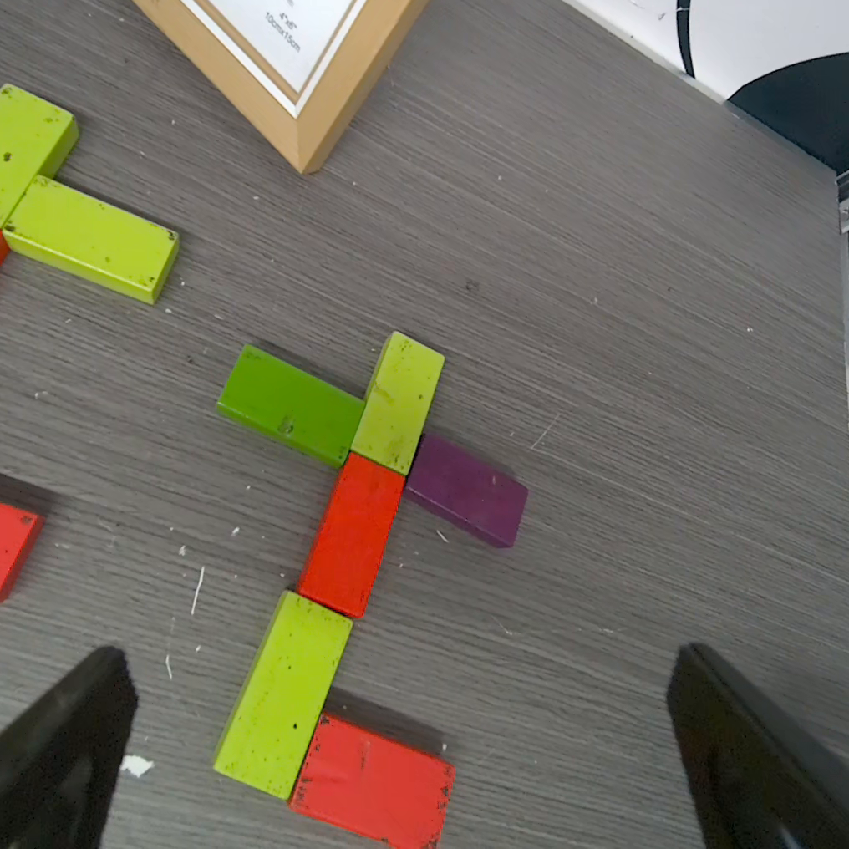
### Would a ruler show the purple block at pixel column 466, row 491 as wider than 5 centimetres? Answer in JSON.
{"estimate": false}

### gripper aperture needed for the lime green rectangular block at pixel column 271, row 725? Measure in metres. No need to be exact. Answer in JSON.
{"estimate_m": 0.03}

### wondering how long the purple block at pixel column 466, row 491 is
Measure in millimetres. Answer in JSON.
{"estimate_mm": 59}

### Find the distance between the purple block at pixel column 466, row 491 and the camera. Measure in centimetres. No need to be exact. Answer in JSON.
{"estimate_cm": 26}

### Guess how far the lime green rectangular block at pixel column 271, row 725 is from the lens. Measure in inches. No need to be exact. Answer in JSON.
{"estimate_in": 8}

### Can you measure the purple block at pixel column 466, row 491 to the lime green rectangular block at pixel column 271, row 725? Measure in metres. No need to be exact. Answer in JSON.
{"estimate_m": 0.12}

